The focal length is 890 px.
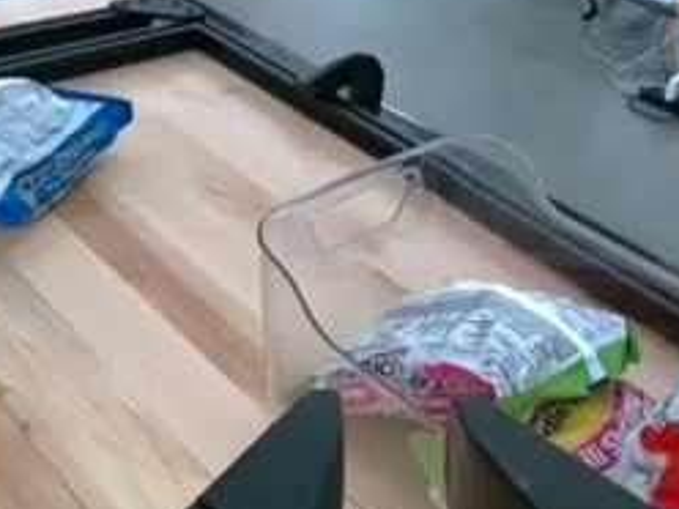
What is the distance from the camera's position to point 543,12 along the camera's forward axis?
11.722 ft

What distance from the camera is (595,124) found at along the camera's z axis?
284.2 centimetres

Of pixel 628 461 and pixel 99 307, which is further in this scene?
pixel 99 307

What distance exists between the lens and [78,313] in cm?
47.8

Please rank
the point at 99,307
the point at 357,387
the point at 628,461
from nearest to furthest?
the point at 628,461, the point at 357,387, the point at 99,307

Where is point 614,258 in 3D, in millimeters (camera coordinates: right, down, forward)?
(166, 3, 543)

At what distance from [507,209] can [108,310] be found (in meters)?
0.265

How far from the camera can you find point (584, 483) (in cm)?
8.0

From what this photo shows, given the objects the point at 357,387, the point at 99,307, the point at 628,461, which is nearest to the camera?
the point at 628,461

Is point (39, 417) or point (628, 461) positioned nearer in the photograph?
point (628, 461)

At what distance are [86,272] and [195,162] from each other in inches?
5.61

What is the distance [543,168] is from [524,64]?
743 mm

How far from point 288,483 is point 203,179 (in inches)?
21.24

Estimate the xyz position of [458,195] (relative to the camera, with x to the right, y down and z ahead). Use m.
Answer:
(0.081, -0.040, 0.612)

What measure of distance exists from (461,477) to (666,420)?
234 mm

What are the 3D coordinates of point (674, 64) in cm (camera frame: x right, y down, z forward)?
(117.0, -66.3, 316.0)

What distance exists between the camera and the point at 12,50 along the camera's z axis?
708mm

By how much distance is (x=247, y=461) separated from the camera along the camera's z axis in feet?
0.272

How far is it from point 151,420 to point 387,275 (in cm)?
18.0

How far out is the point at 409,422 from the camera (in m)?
0.428

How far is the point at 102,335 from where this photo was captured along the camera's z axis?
1.528 feet

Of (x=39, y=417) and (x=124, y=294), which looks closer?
(x=39, y=417)

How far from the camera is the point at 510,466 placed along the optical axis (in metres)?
0.084
